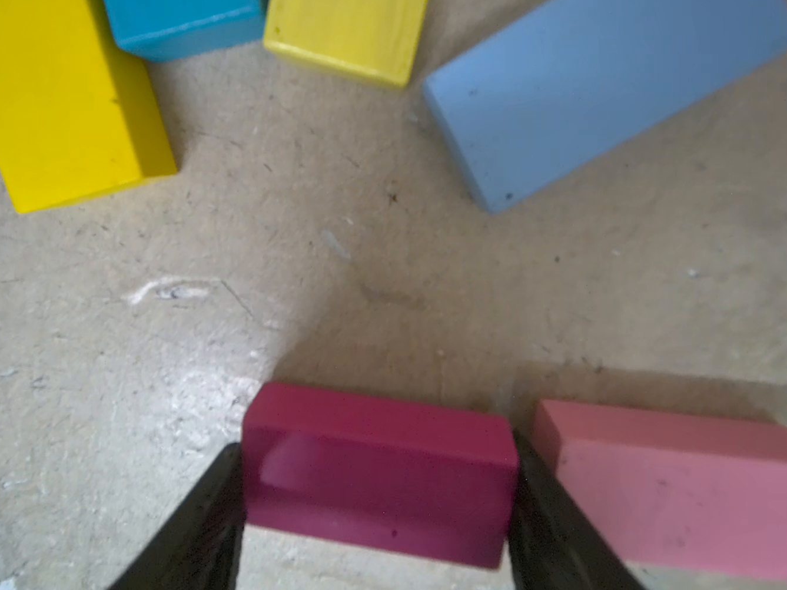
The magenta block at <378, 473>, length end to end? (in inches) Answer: About 2.3in.
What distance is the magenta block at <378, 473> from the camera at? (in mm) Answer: Maybe 86mm.
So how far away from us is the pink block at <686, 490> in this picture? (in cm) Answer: Close to 8.7cm.
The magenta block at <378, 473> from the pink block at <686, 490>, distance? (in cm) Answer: It's about 6.8cm.
